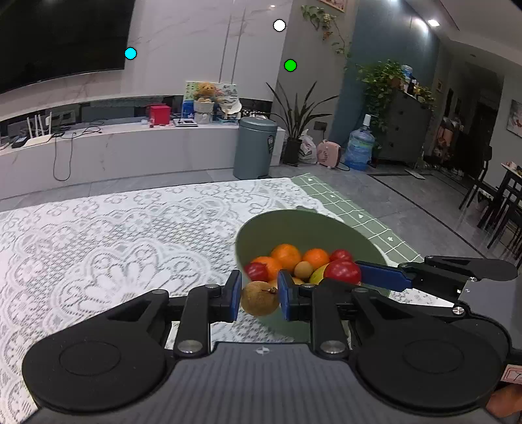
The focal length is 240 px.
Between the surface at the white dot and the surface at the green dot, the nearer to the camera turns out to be the surface at the white dot.
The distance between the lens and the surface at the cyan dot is 114 centimeters.
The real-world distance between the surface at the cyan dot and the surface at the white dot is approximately 115 centimeters.
